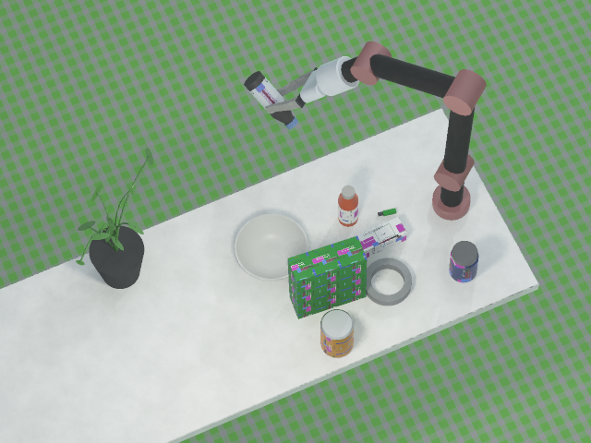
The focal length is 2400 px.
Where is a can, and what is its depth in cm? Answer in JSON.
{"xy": [337, 333], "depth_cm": 526.7}
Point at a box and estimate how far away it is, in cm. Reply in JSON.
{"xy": [327, 277], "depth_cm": 525.7}
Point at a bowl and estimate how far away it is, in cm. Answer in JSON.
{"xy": [269, 245], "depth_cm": 548.2}
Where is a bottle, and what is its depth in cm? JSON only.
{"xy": [269, 98], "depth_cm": 550.7}
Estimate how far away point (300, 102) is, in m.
5.418
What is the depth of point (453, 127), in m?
5.149
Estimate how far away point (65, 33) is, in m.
6.644
